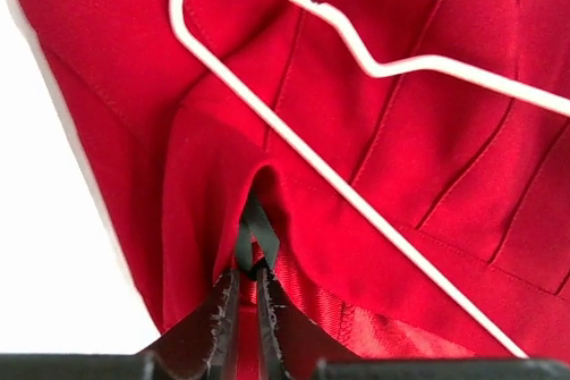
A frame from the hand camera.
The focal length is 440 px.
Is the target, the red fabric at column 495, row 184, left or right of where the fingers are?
right
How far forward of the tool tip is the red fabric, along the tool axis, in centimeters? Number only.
6.0
